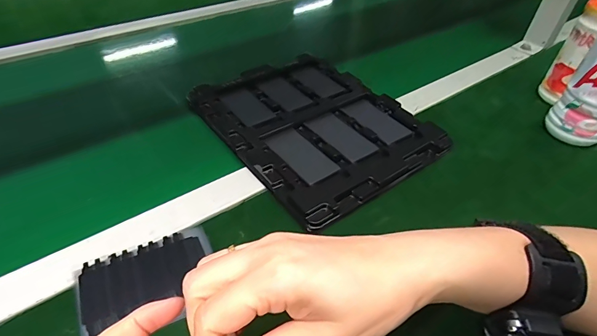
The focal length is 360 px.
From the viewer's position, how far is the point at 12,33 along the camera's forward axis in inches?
28.68

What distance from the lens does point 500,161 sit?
0.439 metres

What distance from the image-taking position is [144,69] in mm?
566

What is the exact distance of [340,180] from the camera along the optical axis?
370 millimetres

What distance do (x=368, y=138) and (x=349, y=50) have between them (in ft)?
2.863

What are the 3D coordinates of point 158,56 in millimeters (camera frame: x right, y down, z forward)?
(-232, -185, 594)

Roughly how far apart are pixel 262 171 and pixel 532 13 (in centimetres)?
75.2

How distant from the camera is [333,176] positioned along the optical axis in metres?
0.378

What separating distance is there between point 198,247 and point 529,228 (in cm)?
24.9

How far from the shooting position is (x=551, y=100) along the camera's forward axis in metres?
0.560

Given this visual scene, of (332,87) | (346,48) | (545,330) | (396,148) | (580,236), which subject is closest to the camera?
(545,330)

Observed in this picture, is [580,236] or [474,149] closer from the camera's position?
[580,236]

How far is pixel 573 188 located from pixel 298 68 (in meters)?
0.395

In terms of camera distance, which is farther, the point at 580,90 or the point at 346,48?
the point at 346,48

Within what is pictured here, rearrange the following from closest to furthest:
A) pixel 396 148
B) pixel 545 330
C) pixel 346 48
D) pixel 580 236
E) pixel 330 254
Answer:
pixel 330 254 → pixel 545 330 → pixel 580 236 → pixel 396 148 → pixel 346 48

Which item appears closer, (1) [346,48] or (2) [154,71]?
(2) [154,71]

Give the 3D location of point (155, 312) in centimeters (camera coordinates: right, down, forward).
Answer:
(-7.6, 7.6, 18.9)

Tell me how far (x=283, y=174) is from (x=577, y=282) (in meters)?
0.249

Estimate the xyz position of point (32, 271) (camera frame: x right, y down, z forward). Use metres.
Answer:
(-0.223, 0.087, 0.301)

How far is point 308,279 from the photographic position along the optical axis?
16.3 cm

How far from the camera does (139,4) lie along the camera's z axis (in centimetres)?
83.8

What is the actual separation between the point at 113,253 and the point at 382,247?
0.768 feet

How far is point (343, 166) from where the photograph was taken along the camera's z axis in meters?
0.386
